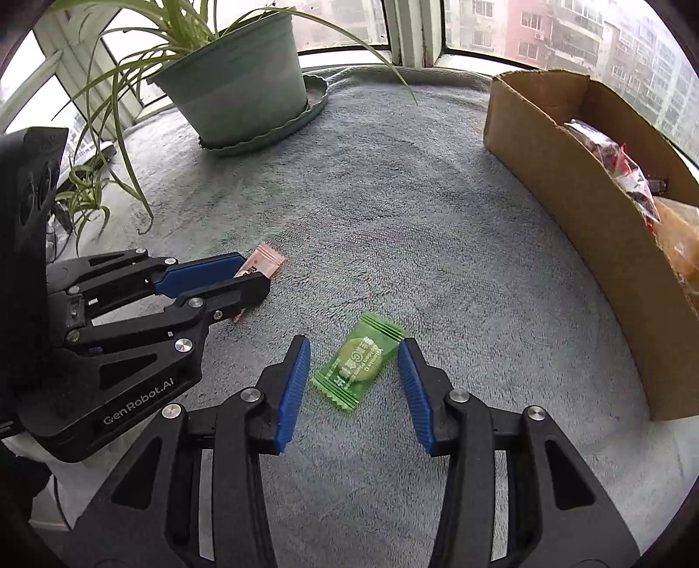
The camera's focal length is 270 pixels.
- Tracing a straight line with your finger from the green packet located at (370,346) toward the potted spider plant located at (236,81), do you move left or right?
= left
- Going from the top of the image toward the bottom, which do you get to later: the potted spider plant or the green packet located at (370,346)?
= the green packet
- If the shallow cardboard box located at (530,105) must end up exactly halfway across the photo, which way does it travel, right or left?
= left
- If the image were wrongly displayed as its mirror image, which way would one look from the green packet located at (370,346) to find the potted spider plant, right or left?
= right
